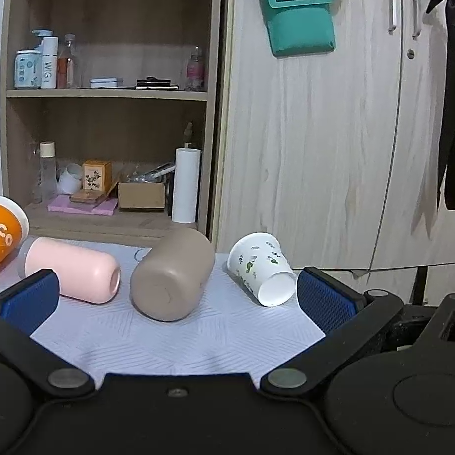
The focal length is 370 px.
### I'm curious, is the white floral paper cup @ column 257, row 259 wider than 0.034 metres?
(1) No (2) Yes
2

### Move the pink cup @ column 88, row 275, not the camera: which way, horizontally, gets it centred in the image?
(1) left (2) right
2

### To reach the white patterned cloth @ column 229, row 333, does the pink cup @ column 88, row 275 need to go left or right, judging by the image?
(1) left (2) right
2

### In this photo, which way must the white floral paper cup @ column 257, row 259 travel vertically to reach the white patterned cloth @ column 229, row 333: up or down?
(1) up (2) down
2

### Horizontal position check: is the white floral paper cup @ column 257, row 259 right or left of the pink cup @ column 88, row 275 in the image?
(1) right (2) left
1

